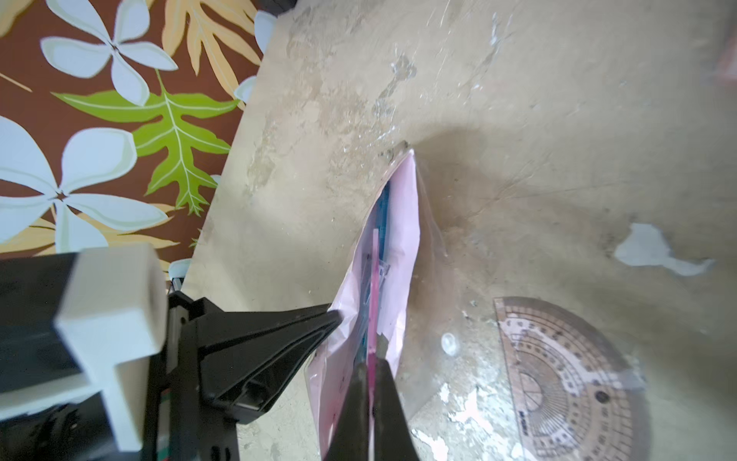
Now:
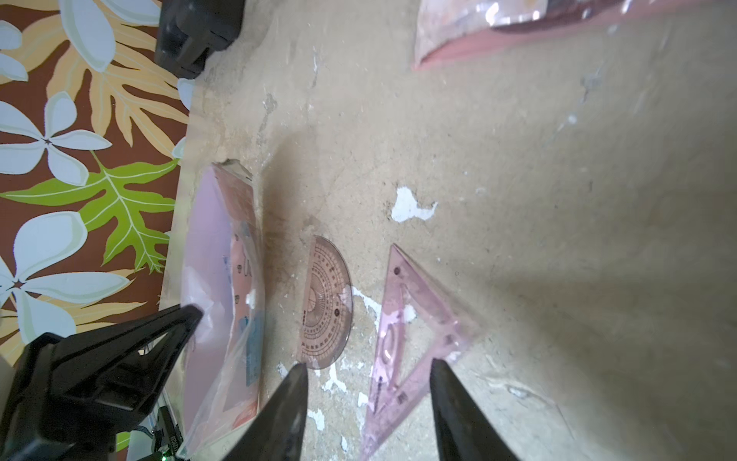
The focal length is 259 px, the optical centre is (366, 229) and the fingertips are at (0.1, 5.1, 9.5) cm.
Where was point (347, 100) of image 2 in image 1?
[550, 92]
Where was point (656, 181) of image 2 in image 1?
out of view
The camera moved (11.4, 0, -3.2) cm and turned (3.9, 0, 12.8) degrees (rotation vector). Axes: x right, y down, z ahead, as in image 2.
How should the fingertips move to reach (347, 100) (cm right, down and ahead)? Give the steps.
In image 1: (550, 92)
Lens distortion: small
Corrected for the turn = (550, 92) rotated by (-3.9, 0, -12.8) degrees = (511, 78)
Disparity in x = 511 - 347 = 164 px
Pixels from centre = 511 - 366 = 145 px
Depth = (focal length * move right - pixels from centre * move ahead) / disparity = (259 * 11.4 - 145 * (-3.2)) / 164 = (2952.6 - (-464)) / 164 = 3416.6 / 164 = 20.8 cm
Right of the camera ~ -1.5 cm
Down from the camera ~ -9.7 cm
Offset = (right, down, depth) - fingertips = (-1.5, -9.7, 20.8) - (0.1, 5.1, 9.5) = (-1.6, -14.8, 11.3) cm
Between the fingers? no
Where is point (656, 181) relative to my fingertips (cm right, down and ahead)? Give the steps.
In image 1: out of view, so can't triangulate
Depth by eye ~ 9.2 cm
Right of the camera = (x - centre x) * depth / focal length = (656 - 366) * 9.2 / 259 = 10.3 cm
Down from the camera = (y - centre y) * depth / focal length = (181 - 229) * 9.2 / 259 = -1.7 cm
Offset = (right, down, depth) - fingertips = (10.3, -1.7, 9.2) - (0.1, 5.1, 9.5) = (10.2, -6.8, -0.3) cm
Between the fingers? no
